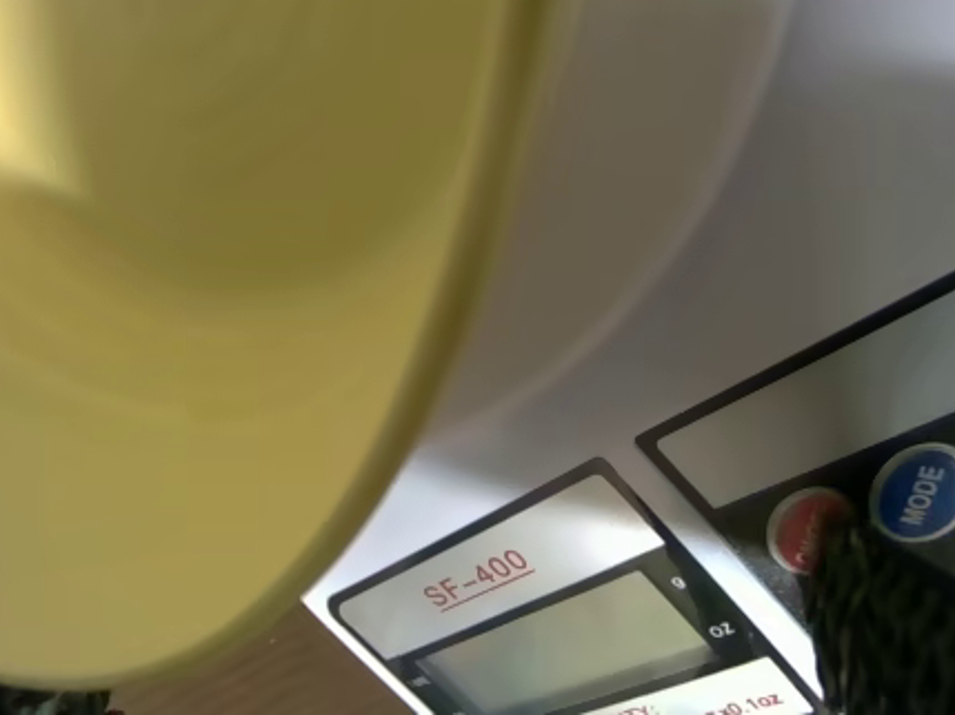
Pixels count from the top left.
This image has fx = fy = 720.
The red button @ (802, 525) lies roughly 44 millimeters from the fingertips.
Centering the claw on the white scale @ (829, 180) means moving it 39 millimeters right and 51 millimeters up.
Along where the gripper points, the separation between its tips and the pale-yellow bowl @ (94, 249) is 20 millimeters.
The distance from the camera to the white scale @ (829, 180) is 78 millimeters.
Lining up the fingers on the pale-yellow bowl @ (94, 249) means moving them 50 millimeters left and 38 millimeters up.
